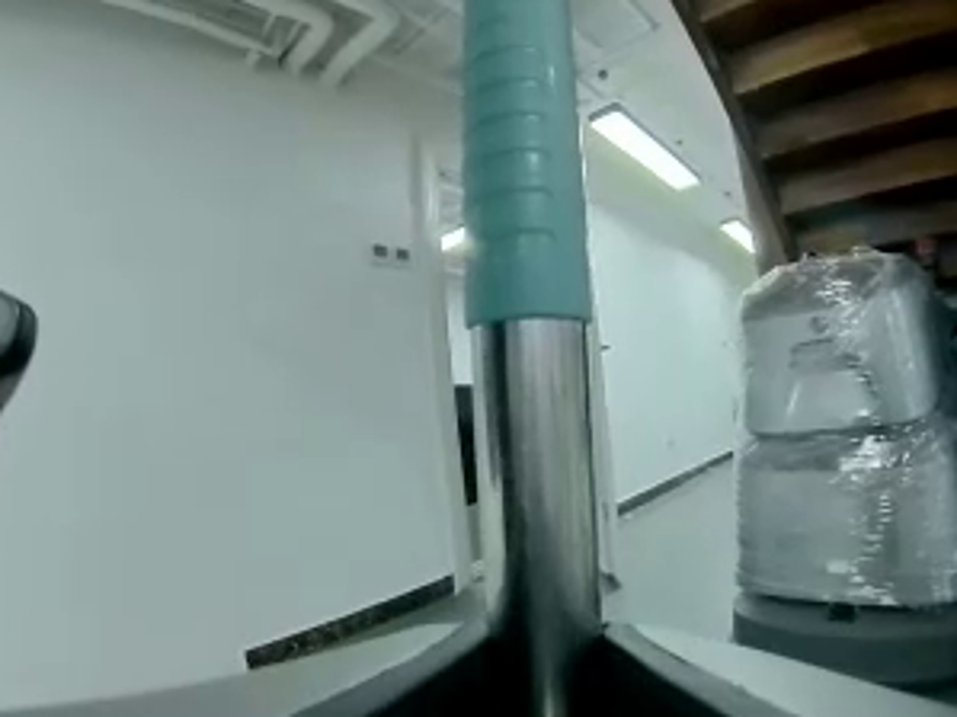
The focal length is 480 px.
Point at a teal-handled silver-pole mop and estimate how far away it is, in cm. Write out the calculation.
Location: (523, 177)
Edge pixels: (484, 505), (593, 502)
Span in pixels = sqrt((593 - 484)**2 + (505 - 502)**2) = 109 px
Physical span ~ 2.3 cm
Distance from the camera = focal length * physical span / span in pixels = 480 * 2.3 / 109 = 10.1 cm
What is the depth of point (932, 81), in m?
1.180
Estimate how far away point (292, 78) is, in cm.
160.5
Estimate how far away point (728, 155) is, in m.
3.272
